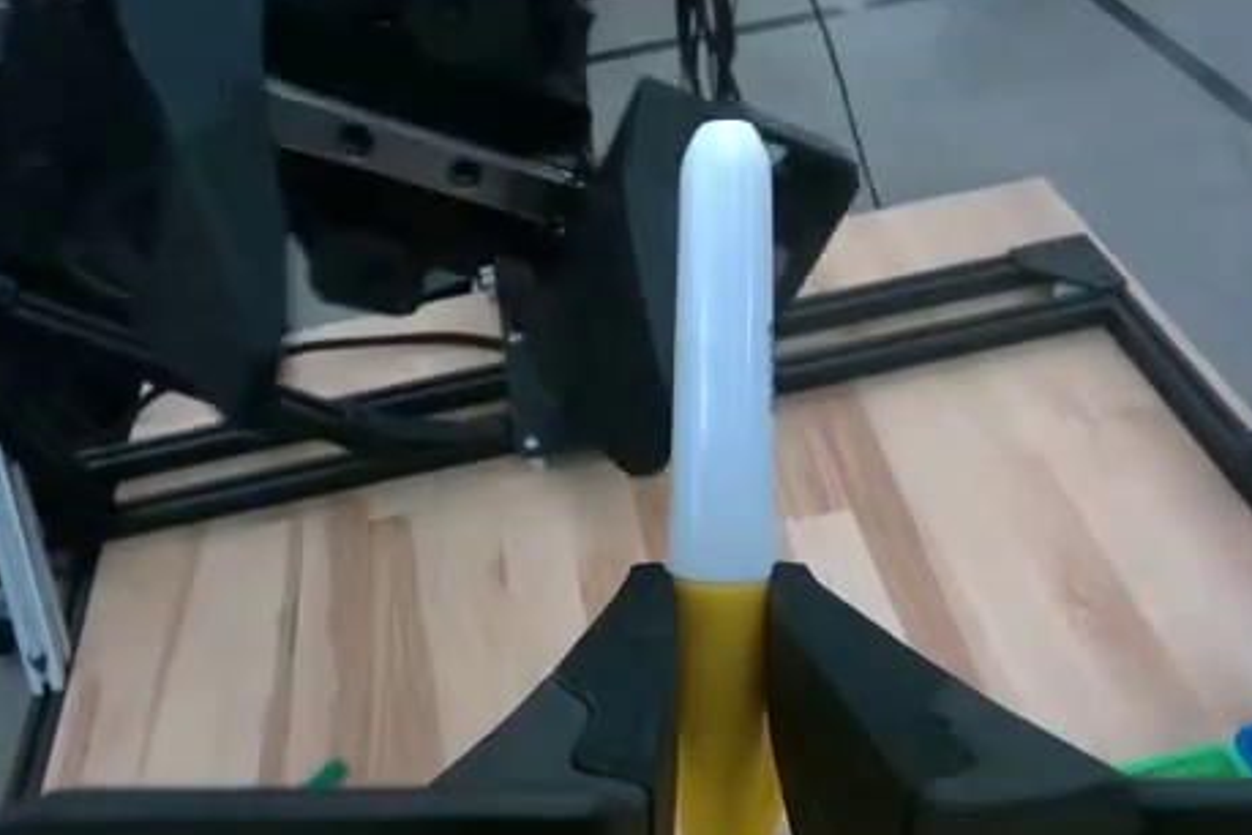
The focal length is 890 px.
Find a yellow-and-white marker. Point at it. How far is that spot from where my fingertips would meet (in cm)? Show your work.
Where the fingertips would meet: pixel (718, 592), depth ≈ 10.9 cm
Yellow-and-white marker: pixel (724, 361), depth ≈ 9.9 cm
Ahead = object depth − fingertip depth = 9.9 − 10.9 = -1.0 cm
Right of the fingertips ≈ 0.0 cm
Down from the fingertips ≈ -2.8 cm
Straight-line distance = √(ahead² + right² + down²) = √((-1.0)² + 0.0² + (-2.8)²) = 3.0 cm
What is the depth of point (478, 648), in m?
0.517
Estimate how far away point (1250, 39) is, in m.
2.386
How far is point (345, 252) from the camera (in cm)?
17.5
